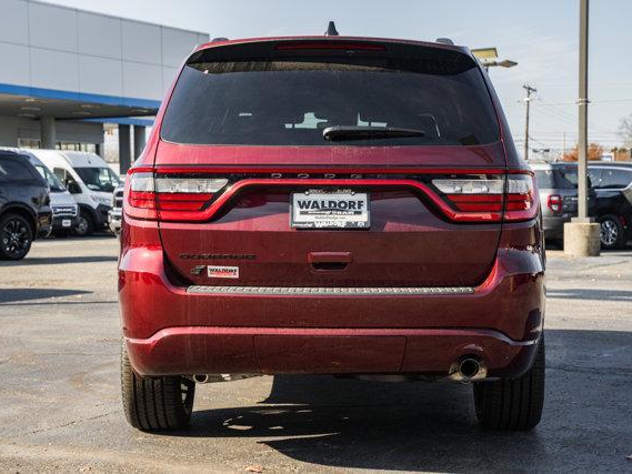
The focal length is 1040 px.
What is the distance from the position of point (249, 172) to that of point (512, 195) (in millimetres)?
1104

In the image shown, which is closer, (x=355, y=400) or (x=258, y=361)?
(x=258, y=361)

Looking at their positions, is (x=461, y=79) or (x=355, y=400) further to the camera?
(x=355, y=400)

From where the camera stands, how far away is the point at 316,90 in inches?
177

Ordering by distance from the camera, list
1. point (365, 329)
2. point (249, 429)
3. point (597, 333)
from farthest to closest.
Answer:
1. point (597, 333)
2. point (249, 429)
3. point (365, 329)

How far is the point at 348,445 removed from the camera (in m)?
4.84

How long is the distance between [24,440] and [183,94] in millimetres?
1852

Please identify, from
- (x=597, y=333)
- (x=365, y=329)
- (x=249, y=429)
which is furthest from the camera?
(x=597, y=333)

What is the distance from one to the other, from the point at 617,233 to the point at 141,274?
17.6 meters

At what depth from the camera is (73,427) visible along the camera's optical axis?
5277mm

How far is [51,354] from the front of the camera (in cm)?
759

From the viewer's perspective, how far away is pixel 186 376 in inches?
180

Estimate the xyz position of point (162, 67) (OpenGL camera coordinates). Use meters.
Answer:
(-6.62, 7.34, -45.17)

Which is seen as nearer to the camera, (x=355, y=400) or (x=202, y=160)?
(x=202, y=160)

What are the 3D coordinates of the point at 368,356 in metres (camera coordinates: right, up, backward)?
(0.21, -0.49, -4.22)

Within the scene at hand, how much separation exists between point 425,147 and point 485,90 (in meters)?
0.47

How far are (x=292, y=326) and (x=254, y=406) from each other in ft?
5.38

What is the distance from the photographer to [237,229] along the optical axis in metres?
4.24

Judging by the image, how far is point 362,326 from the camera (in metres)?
4.19

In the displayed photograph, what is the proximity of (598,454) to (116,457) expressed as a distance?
7.09 ft

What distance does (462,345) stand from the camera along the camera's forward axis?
4222mm

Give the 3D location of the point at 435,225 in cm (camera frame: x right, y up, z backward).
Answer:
(49, 5, -425)

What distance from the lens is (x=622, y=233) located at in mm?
20456
